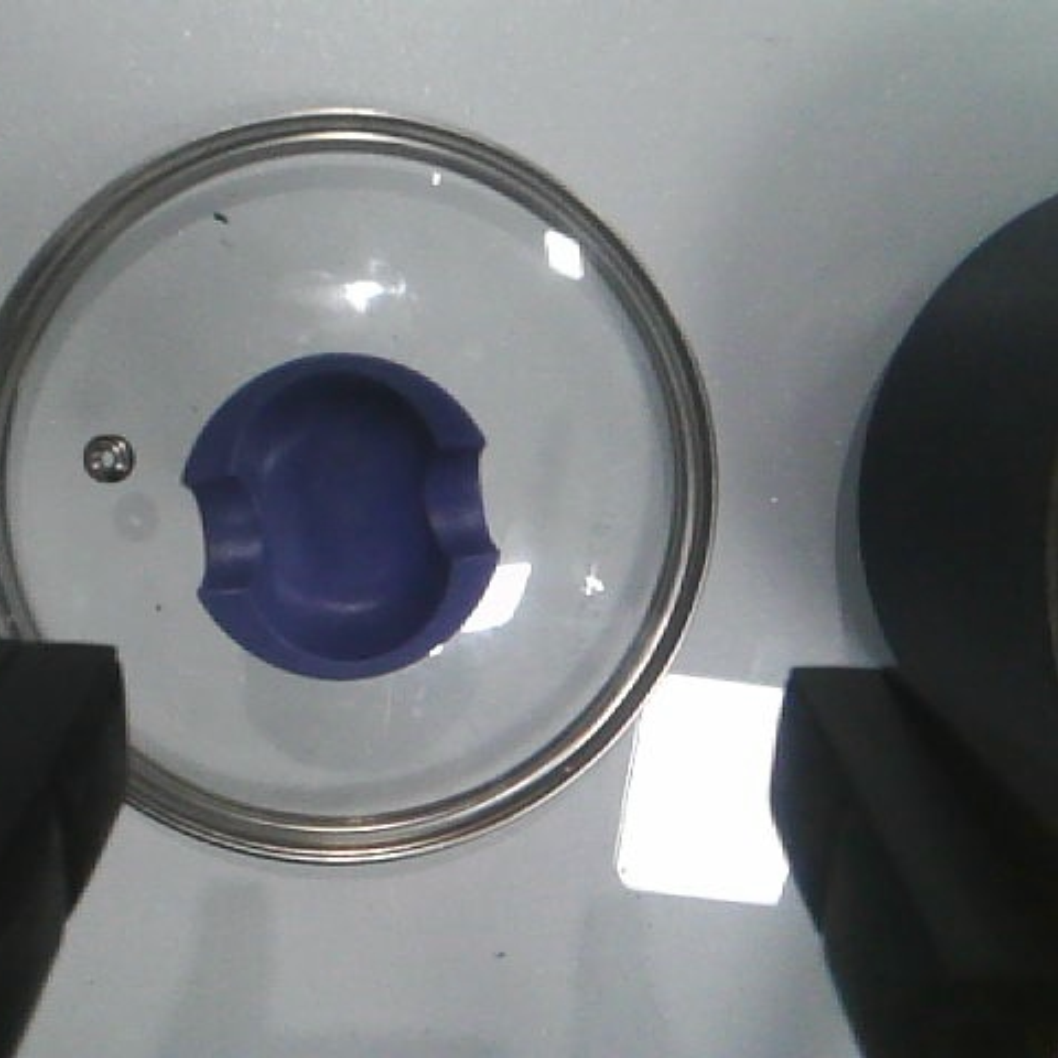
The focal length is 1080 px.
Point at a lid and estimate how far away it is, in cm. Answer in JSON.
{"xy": [336, 430], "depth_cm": 21.0}
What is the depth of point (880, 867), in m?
0.082
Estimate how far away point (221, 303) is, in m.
0.252
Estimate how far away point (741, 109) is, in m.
0.263
